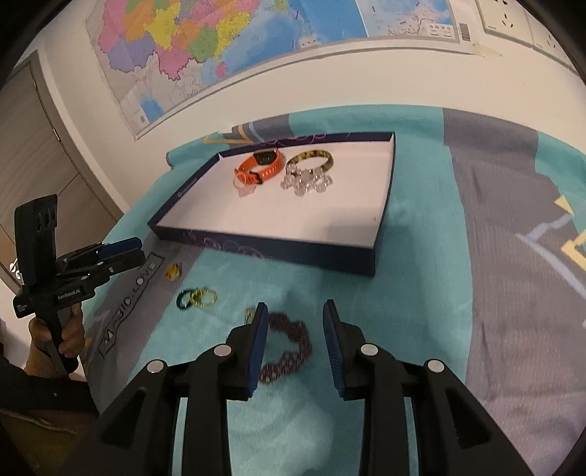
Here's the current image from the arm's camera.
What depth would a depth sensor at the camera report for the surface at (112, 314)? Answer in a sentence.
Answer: I'd estimate 0.22 m.
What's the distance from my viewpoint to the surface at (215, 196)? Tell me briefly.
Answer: Estimated at 0.30 m.
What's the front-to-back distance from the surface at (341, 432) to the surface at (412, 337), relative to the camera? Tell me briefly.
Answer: About 0.02 m further away.
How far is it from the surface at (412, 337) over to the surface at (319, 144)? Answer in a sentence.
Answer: It's about 0.26 m.
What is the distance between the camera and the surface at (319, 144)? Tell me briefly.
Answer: Depth: 0.28 m.
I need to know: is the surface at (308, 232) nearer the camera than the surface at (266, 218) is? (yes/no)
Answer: yes
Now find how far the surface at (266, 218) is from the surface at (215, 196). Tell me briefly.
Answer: About 0.12 m apart.
